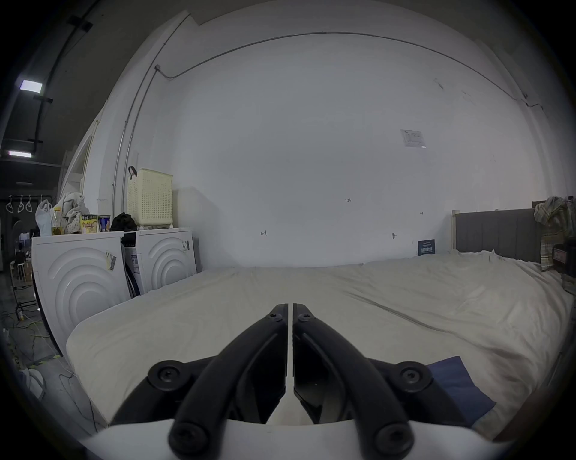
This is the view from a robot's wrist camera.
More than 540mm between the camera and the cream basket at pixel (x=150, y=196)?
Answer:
Yes.
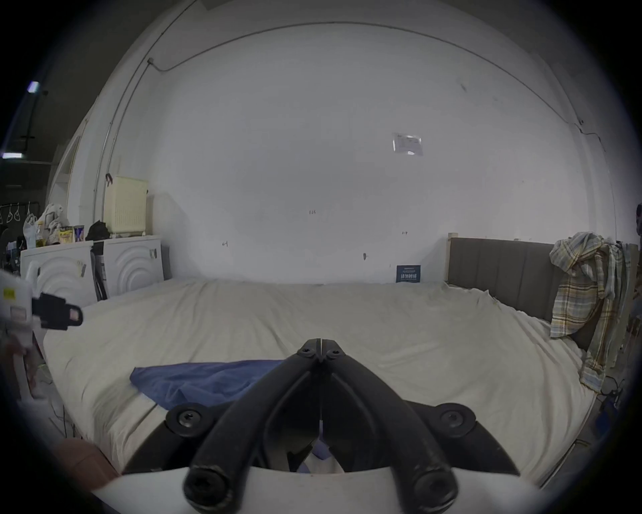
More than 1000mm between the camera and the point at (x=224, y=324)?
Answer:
No.
